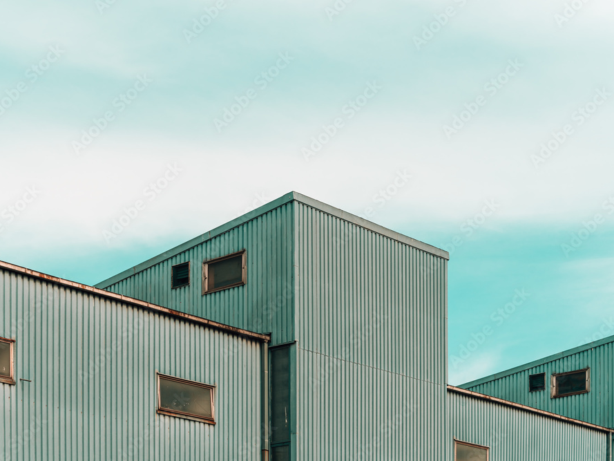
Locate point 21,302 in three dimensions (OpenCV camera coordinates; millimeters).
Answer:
(-7210, 1816, 22645)

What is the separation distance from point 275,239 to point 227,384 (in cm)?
500

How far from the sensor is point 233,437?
26.8m

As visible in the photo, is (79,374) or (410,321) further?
(410,321)

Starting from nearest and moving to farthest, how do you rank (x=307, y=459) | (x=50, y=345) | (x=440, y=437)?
(x=50, y=345) < (x=307, y=459) < (x=440, y=437)

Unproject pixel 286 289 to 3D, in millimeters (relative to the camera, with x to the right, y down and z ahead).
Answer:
(-634, 1860, 28494)

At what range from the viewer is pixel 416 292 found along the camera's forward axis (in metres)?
32.3

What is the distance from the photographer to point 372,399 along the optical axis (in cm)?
2980

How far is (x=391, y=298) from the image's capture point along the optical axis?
103 feet

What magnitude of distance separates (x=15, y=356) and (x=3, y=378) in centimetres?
64

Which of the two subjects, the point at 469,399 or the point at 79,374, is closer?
the point at 79,374

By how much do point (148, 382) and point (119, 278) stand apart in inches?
442

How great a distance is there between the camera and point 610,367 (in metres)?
42.4

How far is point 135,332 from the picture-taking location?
25196 mm

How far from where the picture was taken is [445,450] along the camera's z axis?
32.2 metres

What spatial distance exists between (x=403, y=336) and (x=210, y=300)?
6.80 metres

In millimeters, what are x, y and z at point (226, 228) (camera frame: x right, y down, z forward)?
(-2767, -71, 31040)

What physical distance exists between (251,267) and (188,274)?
10.7 ft

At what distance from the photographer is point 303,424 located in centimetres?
2739

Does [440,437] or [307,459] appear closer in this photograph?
[307,459]

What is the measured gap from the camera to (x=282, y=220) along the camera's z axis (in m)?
29.1

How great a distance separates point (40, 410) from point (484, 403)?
18.5 meters

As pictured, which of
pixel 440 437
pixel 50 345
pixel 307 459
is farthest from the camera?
pixel 440 437
